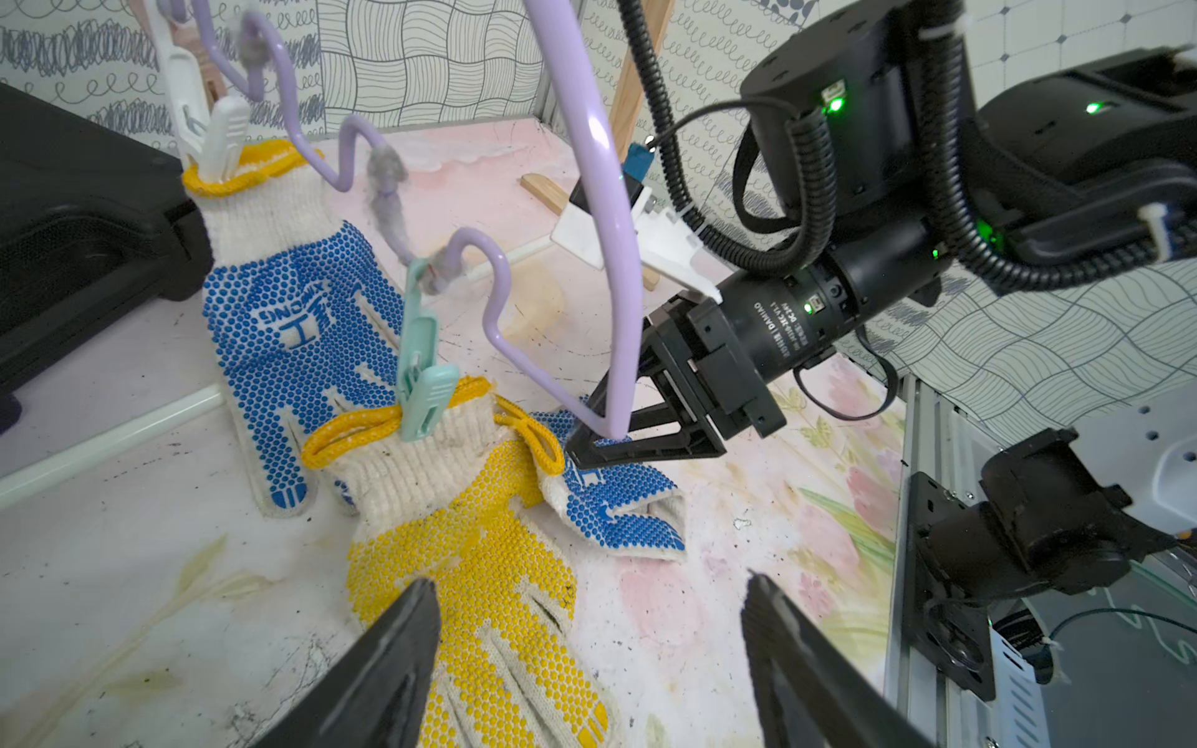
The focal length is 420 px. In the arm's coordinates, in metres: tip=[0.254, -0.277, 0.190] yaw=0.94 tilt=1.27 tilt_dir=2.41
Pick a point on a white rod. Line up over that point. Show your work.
White rod: pixel (189, 403)
Going straight down, the gripper lands at: (482, 718)
Gap right in the picture ≈ -0.191 m
Gap up in the picture ≈ 0.122 m
Picture right, in the arm's axes = (cos(yaw), sin(yaw)) = (cos(0.94), sin(0.94)) = (0.590, 0.808)
Picture up, in the arm's axes = (-sin(yaw), cos(yaw)) = (-0.808, 0.590)
Move = gap right × picture right + gap up × picture up = -0.191 × (0.590, 0.808) + 0.122 × (-0.808, 0.590) = (-0.211, -0.082) m
Goal = tip + move = (0.254, -0.277) + (-0.211, -0.082) = (0.043, -0.359) m
Length of the move = √((-0.211)² + (-0.082)²) = 0.226 m
Lined up before moving (within 0.02 m)? 0.226 ≥ 0.02, so no
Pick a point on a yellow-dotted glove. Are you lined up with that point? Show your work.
Yellow-dotted glove: pixel (442, 492)
Going straight down, the gripper lands at: (482, 718)
Gap right in the picture ≈ -0.042 m
Gap up in the picture ≈ 0.082 m
Picture right, in the arm's axes = (cos(yaw), sin(yaw)) = (cos(0.94), sin(0.94)) = (0.590, 0.808)
Picture up, in the arm's axes = (-sin(yaw), cos(yaw)) = (-0.808, 0.590)
Move = gap right × picture right + gap up × picture up = -0.042 × (0.590, 0.808) + 0.082 × (-0.808, 0.590) = (-0.091, 0.014) m
Goal = tip + move = (0.254, -0.277) + (-0.091, 0.014) = (0.163, -0.263) m
Length of the move = √((-0.091)² + 0.014²) = 0.092 m
Lined up (within 0.02 m)? 0.092 ≥ 0.02, so no
